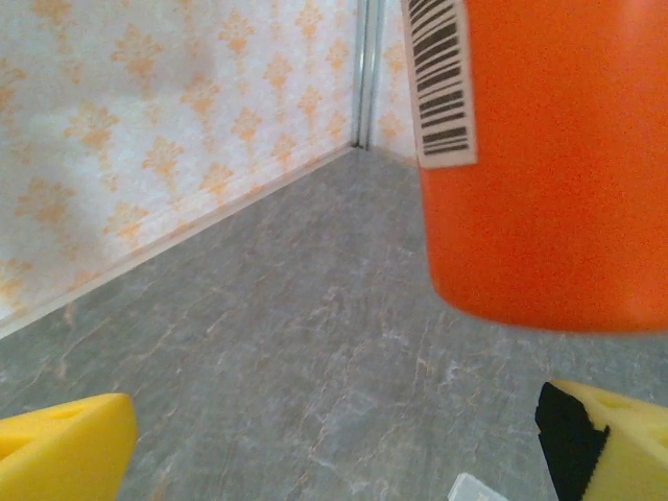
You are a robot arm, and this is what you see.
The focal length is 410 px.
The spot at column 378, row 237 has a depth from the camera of 56.2 cm.
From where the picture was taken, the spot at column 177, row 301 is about 46.0 cm away.
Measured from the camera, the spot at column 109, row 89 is 44.2 cm away.
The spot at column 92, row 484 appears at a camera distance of 7.7 cm.
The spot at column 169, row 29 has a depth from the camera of 46.8 cm.
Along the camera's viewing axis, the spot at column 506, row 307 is 6.4 cm out.
